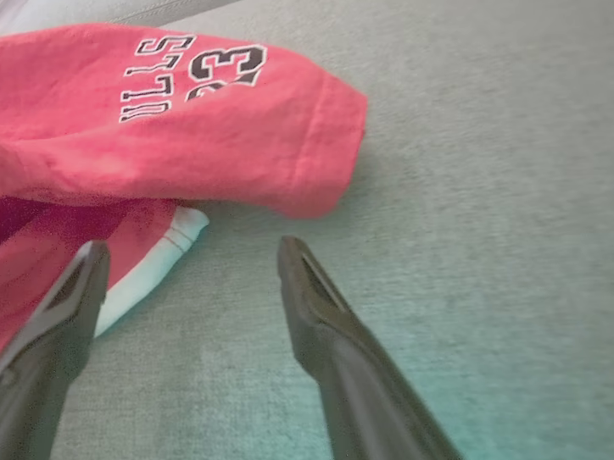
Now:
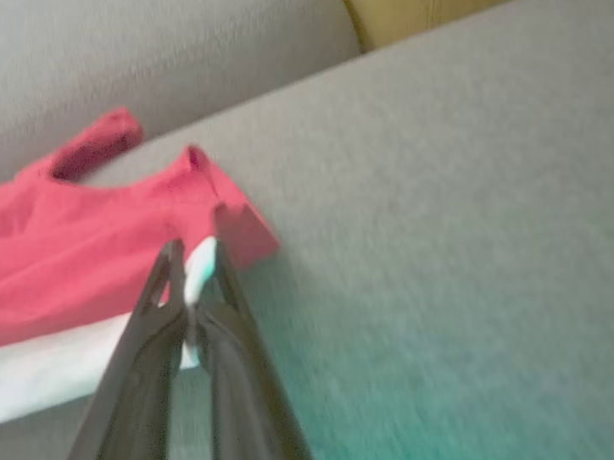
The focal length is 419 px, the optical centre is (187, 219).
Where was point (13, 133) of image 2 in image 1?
[141, 16]
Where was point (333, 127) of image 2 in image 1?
out of view
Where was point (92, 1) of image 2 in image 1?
out of view
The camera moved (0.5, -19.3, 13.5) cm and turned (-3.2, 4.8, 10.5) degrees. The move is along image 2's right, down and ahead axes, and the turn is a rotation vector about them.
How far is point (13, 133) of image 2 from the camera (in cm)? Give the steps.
Match in image 1: (141, 16)
Lens distortion: small
With the camera's turn undone = (141, 16) rotated by (3.2, -4.8, -10.5) degrees = (63, -2)
Shift in y = -2 - 133 = -135 px
Pixels from centre = -2 - 219 = -221 px
Depth = (focal length × move down - pixels from centre × move ahead) / shift = (419 × (-19.3) - (-221) × 13.5) / (-135) = (-8086.7 - (-2983.5)) / (-135) = -5103.2 / (-135) = 37.8 cm
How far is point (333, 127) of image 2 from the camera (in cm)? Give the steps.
Match in image 1: out of view, so can't triangulate
Estimated depth ≈ 17.9 cm
